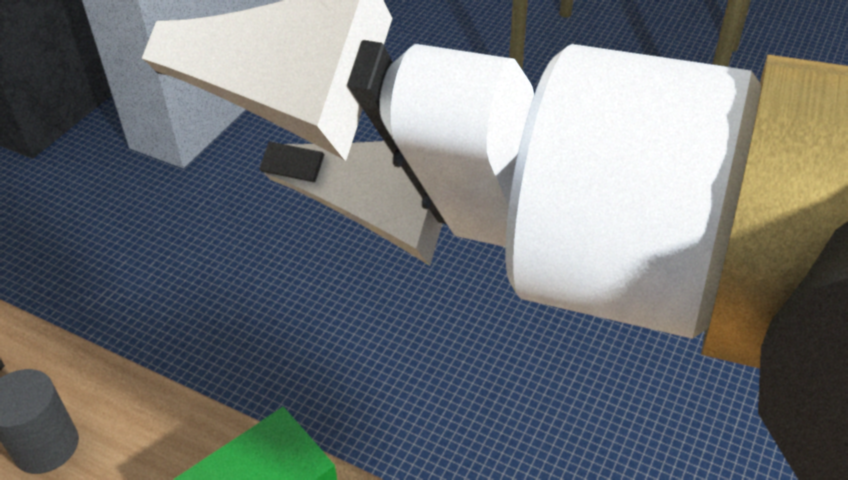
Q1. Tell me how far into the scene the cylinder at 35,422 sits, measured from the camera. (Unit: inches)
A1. About 21.0 in.

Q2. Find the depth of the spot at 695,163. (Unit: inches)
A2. About 8.1 in.

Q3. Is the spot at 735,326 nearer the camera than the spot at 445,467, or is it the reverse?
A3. The spot at 735,326.

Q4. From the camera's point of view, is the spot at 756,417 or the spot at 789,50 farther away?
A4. The spot at 789,50.

